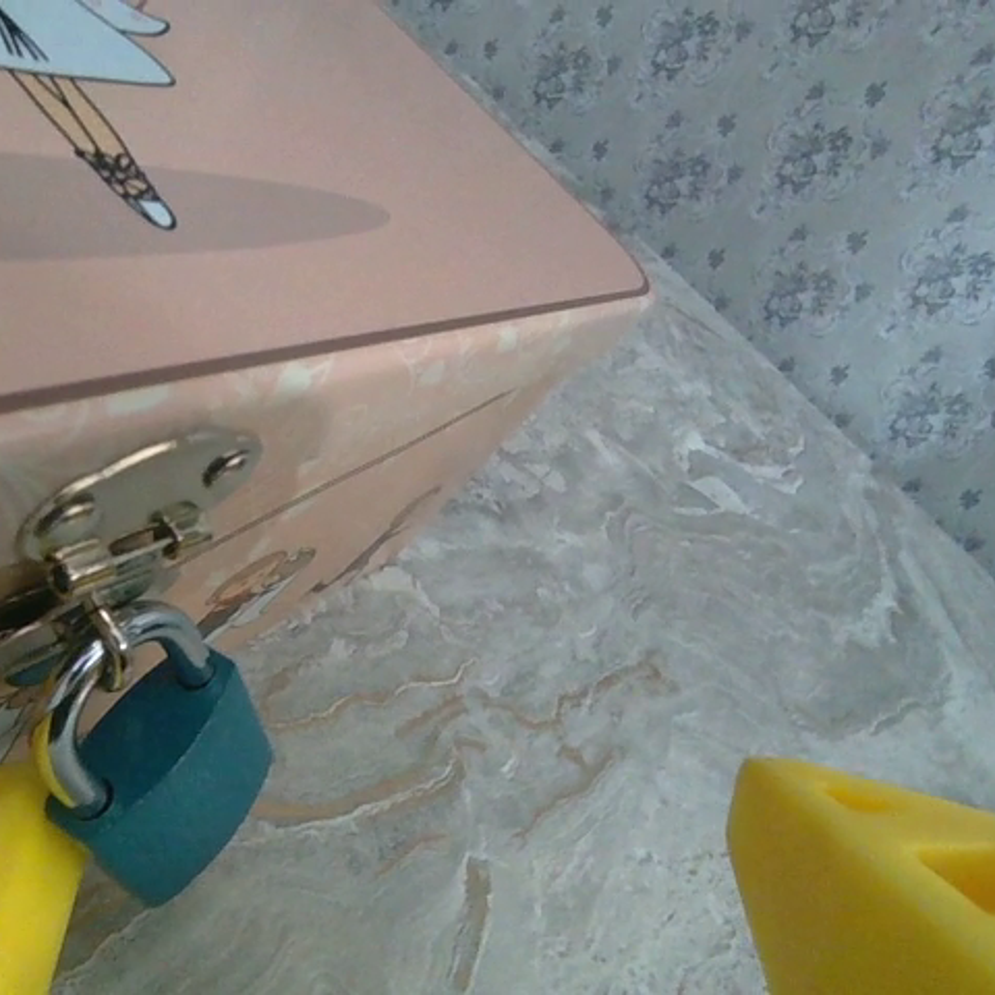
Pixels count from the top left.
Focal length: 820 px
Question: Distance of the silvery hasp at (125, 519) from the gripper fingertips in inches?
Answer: 1.9

